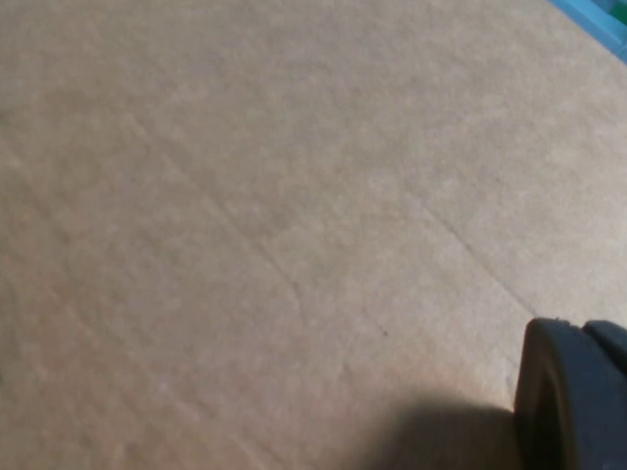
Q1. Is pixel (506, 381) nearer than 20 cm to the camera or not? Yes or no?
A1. yes

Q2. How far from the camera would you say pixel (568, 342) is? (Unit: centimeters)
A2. 11.0 cm

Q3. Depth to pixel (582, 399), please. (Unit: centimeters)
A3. 9.0 cm

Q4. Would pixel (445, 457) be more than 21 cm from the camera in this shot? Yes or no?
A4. no

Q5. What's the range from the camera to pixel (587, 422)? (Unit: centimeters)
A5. 8.4 cm

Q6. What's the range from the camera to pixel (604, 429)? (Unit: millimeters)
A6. 83 mm

